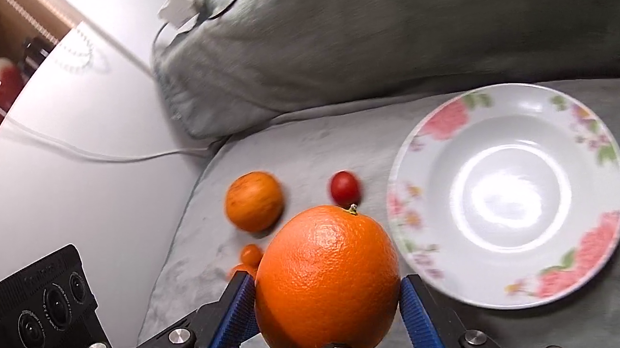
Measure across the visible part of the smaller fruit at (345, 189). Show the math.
Physical size ~ 2.8 cm
Opposite edges: (330, 193), (359, 186)
Apparent size = sqrt((359 - 330)**2 + (193 - 186)**2) = 30 px
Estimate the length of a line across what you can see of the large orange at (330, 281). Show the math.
Physical size ~ 5.7 cm
Opposite edges: (255, 289), (398, 275)
Apparent size = sqrt((398 - 255)**2 + (289 - 275)**2) = 144 px
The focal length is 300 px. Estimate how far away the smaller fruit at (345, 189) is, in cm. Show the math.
Distance = focal length * physical size / apparent size = 300 * 2.8 / 30 = 28.0 cm
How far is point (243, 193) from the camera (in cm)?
31.4
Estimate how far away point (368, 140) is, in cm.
31.2
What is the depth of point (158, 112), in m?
0.464
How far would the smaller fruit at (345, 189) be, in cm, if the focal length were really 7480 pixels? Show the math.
Distance = focal length * physical size / apparent size = 7480 * 2.8 / 30 = 698.1 cm
